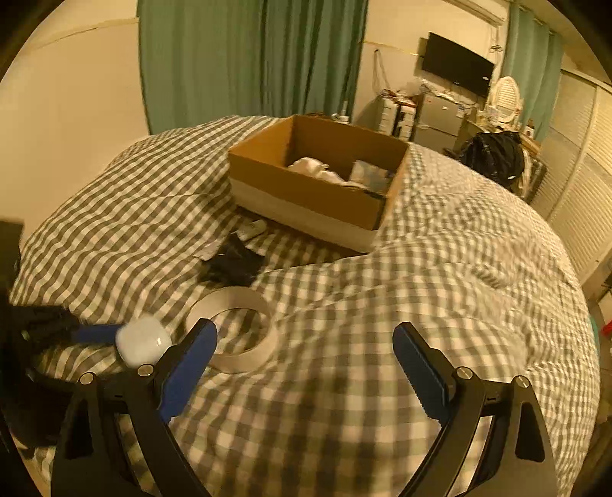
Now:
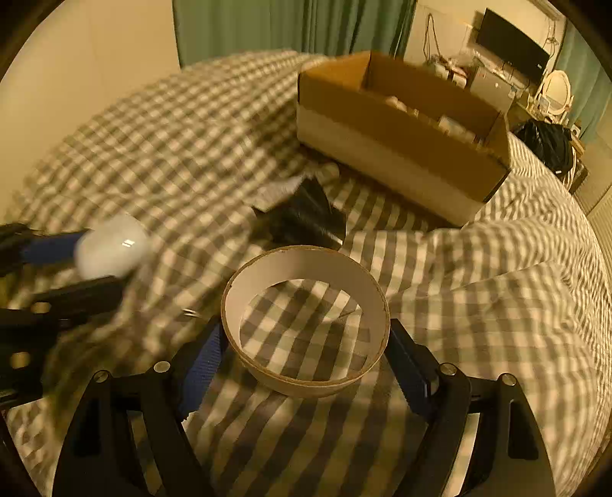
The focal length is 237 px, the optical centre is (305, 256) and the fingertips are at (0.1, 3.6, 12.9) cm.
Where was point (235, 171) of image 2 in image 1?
[188, 232]
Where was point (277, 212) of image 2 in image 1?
[210, 262]
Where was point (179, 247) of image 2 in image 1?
[150, 287]
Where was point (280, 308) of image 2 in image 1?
[218, 325]
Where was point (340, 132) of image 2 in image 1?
[262, 196]
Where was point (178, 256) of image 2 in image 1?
[149, 294]
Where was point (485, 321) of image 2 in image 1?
[353, 318]
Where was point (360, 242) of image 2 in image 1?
[274, 277]
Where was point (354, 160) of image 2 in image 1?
[275, 216]
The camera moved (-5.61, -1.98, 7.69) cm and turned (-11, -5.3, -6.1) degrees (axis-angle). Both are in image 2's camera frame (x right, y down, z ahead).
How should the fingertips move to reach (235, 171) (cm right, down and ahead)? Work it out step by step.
In image 1: (188, 232)
Lens distortion: too large to triangulate
Depth ≈ 22.0 cm
Right of the camera ≈ -7.0 cm
Down from the camera ≈ -8.6 cm
Offset = (right, down, depth) - fingertips = (-7.0, -8.6, 22.0) - (0.1, 3.6, 12.9) = (-7.1, -12.2, 9.1) cm
Between the fingers? no
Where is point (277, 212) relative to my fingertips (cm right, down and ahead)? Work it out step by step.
In image 1: (210, 262)
Lens distortion: too large to triangulate
Depth ≈ 16.1 cm
Right of the camera = (x - centre x) × depth / focal length = (277 - 305) × 16.1 / 237 = -1.9 cm
Down from the camera = (y - centre y) × depth / focal length = (212 - 256) × 16.1 / 237 = -3.0 cm
Offset = (right, down, depth) - fingertips = (-1.9, -3.0, 16.1) - (0.1, 3.6, 12.9) = (-2.0, -6.6, 3.2) cm
Between the fingers? no
